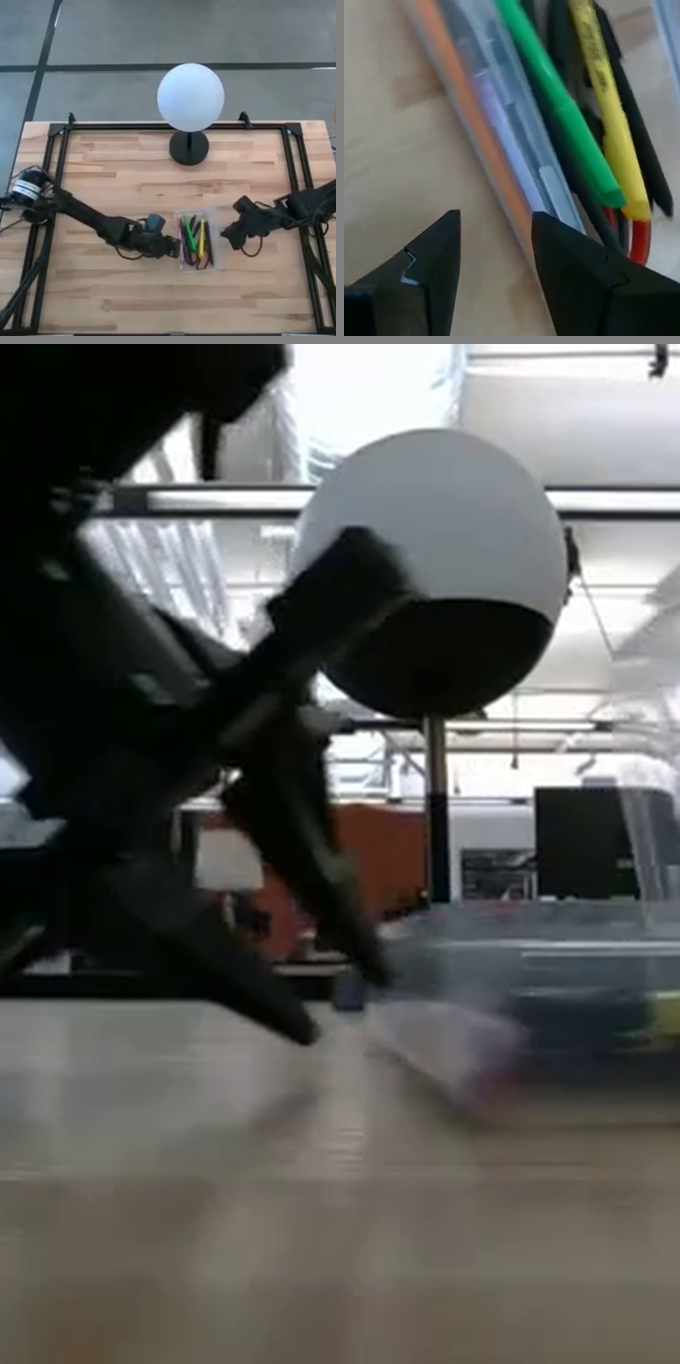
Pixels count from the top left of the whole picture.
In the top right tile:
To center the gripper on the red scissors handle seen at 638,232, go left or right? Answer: right
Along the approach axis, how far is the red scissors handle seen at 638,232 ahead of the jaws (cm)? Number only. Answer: 3.6
